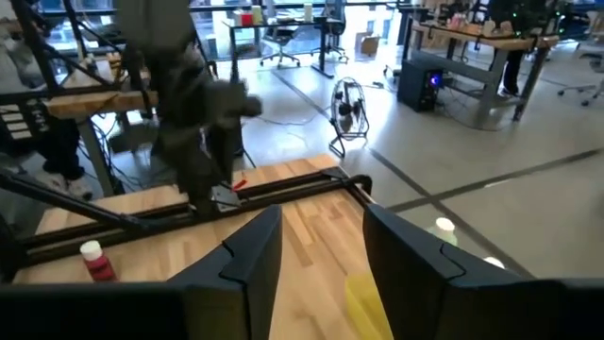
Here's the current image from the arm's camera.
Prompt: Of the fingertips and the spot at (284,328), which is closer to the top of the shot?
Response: The fingertips.

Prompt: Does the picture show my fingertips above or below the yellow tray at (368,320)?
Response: Above.

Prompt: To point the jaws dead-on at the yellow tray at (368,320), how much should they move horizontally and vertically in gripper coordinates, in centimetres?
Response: Right: 9.2 centimetres; down: 32.7 centimetres.

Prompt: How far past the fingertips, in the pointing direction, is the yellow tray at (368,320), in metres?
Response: 0.258 metres.

